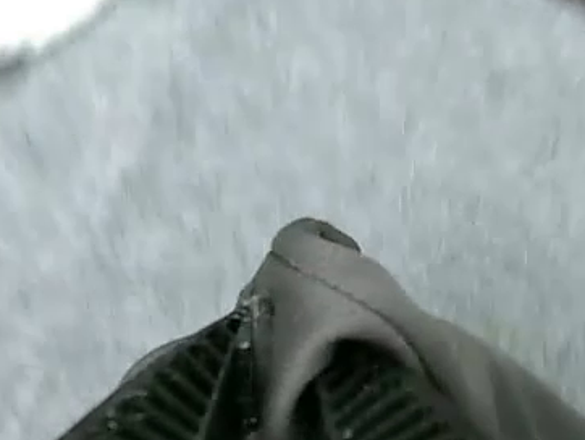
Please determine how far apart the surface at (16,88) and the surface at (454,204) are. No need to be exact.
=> ~0.24 meters
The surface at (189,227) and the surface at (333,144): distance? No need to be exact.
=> ~0.09 meters
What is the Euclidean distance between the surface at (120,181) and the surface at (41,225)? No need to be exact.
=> ~0.04 meters
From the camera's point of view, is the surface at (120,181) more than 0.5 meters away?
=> no
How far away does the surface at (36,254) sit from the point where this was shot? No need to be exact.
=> ~0.35 meters
